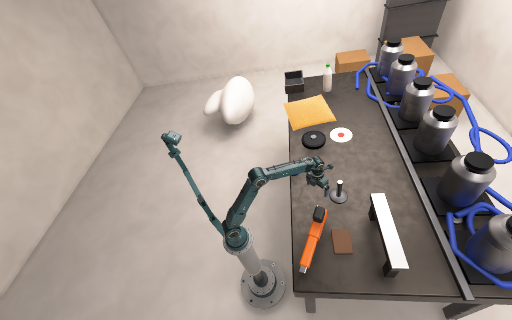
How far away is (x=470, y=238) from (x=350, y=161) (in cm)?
73.7

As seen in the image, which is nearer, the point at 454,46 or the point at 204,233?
the point at 204,233

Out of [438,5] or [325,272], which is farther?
[438,5]

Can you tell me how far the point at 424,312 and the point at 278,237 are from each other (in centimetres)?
119.7

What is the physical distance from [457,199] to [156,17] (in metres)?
4.492

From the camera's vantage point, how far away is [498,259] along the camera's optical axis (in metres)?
1.006

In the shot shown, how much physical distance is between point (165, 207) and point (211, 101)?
1488 mm

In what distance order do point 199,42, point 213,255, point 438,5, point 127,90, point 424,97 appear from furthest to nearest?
point 127,90 > point 199,42 > point 438,5 > point 213,255 > point 424,97

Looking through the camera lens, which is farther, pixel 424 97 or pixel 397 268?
pixel 424 97

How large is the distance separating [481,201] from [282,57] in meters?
3.636

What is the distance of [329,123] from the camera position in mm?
1965

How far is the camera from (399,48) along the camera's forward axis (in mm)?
2004

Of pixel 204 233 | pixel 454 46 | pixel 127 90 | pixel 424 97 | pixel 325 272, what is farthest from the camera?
pixel 127 90

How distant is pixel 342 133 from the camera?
6.106 ft

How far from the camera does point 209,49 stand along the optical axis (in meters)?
4.219

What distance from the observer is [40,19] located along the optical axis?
2982 mm

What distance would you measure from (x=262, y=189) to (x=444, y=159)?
5.426ft

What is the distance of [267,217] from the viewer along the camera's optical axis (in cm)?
245.8

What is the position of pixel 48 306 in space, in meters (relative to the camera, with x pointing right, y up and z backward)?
(-1.949, -1.376, -2.269)

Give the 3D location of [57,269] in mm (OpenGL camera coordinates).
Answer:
(-2063, -1138, -2510)

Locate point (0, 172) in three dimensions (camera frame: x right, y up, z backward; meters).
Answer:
(-2.623, -0.128, -2.480)

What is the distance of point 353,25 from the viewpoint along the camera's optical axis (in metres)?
3.772

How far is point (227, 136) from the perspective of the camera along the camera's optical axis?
3407 millimetres
